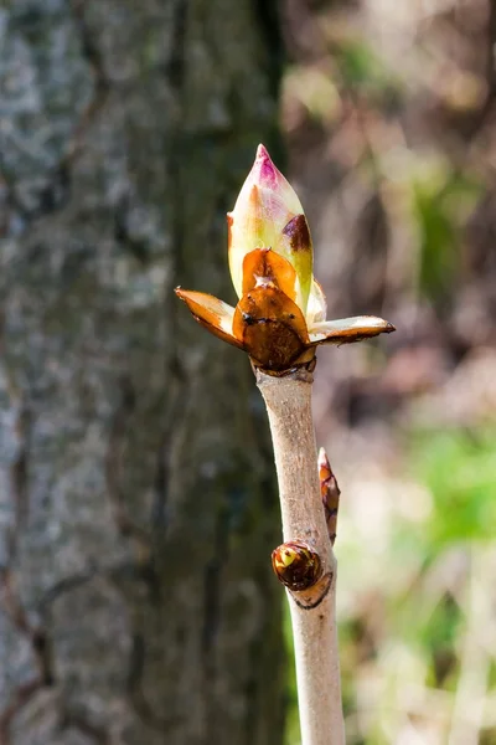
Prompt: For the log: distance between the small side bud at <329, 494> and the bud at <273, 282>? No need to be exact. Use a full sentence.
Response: A straight line from the small side bud at <329, 494> to the bud at <273, 282> would be 4 centimetres long.

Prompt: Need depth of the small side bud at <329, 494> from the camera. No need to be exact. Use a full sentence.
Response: The small side bud at <329, 494> lies at roughly 19 centimetres from the camera.

